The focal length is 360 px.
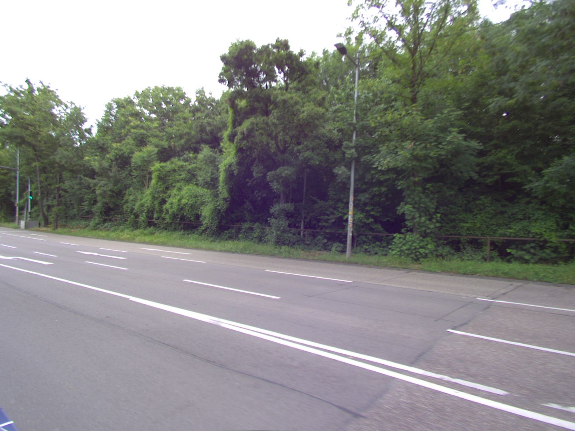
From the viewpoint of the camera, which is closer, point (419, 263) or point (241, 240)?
point (419, 263)

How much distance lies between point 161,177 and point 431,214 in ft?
59.3

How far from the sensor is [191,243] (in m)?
19.6

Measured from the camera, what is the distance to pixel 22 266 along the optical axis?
32.3 ft

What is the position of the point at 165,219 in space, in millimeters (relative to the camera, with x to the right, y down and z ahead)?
(-8597, 283, 24742)

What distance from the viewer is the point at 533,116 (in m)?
12.3

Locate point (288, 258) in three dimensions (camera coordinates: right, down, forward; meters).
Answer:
(0.00, 1.70, 14.68)

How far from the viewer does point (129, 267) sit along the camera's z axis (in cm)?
1016

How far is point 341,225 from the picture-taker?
52.7ft

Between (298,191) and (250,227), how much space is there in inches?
140

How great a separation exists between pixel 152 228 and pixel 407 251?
1889cm

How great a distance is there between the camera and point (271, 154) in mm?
17740

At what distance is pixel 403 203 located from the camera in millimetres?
13431

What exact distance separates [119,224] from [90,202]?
20.1 feet

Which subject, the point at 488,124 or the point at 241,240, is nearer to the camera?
the point at 488,124

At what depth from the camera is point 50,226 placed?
3702 cm

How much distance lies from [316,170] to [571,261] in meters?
10.2

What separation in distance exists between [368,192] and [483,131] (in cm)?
563

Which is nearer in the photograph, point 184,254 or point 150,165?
point 184,254

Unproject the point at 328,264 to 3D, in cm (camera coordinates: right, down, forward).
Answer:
(141, 168, 1273)

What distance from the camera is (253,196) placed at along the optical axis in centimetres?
2205

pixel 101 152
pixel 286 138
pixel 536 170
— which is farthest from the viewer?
pixel 101 152

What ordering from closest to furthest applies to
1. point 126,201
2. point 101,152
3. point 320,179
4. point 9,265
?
point 9,265
point 320,179
point 126,201
point 101,152
